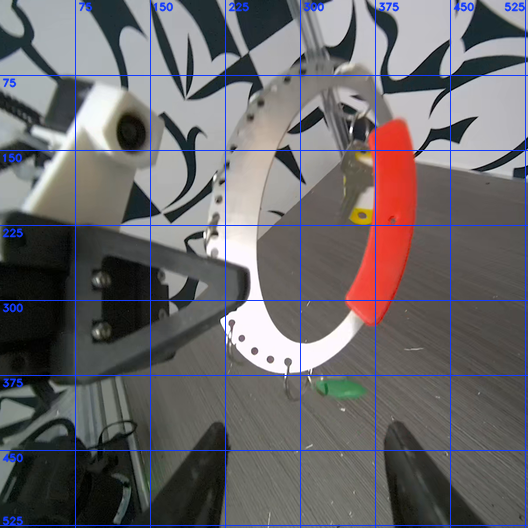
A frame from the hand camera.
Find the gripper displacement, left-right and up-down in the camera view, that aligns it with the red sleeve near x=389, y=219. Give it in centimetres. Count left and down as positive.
[-3.6, -4.9]
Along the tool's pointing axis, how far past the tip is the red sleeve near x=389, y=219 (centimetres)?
5.6
